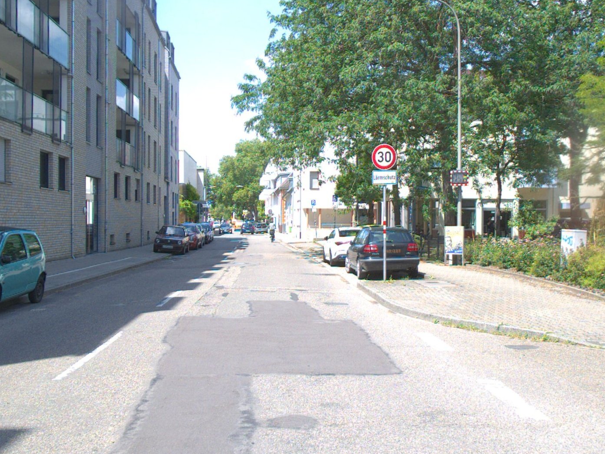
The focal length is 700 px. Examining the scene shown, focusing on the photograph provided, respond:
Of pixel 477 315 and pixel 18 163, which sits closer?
pixel 477 315

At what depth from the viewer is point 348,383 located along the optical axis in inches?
268

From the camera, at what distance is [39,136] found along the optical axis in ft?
77.5

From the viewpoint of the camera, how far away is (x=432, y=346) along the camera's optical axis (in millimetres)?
8934

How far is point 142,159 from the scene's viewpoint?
4186 centimetres

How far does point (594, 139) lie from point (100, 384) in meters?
16.4

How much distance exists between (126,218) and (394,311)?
27.1 m

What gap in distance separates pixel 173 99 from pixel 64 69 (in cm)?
3345

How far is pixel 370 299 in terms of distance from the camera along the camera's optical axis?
15.0 m

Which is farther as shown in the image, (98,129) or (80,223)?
(98,129)

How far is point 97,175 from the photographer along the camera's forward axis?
3158 centimetres

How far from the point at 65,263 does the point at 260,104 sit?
50.9 ft

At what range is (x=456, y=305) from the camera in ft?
42.4

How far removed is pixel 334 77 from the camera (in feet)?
103

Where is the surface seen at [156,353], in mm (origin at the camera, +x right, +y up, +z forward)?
(-1771, -1461, 8477)

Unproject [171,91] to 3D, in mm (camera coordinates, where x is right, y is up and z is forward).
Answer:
(-10681, 10525, 57095)

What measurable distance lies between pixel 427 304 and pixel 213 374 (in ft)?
21.5

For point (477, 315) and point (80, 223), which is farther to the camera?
point (80, 223)

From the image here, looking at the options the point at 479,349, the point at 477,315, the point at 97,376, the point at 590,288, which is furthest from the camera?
the point at 590,288

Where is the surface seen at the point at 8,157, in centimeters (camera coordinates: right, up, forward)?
(-892, 200, 2122)

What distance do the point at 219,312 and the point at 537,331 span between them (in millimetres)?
5246

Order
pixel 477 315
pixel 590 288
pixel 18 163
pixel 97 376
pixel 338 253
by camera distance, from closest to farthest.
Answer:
pixel 97 376, pixel 477 315, pixel 590 288, pixel 18 163, pixel 338 253

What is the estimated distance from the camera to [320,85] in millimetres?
29965
